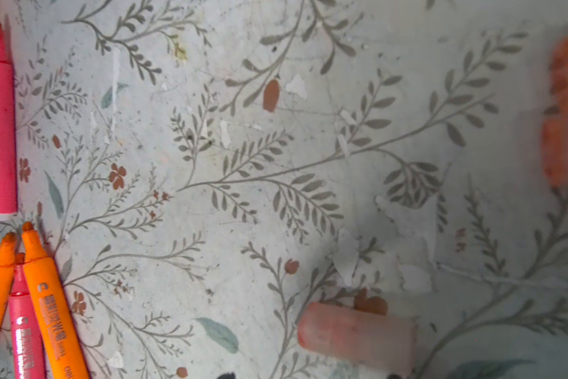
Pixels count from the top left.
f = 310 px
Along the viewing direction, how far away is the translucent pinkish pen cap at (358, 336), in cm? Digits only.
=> 10.6
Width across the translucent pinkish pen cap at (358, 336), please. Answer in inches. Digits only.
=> 0.7
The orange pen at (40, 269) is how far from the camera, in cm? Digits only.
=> 19.4
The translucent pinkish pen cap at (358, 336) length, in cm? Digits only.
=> 4.0
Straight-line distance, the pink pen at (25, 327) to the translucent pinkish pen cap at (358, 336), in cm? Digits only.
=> 23.9
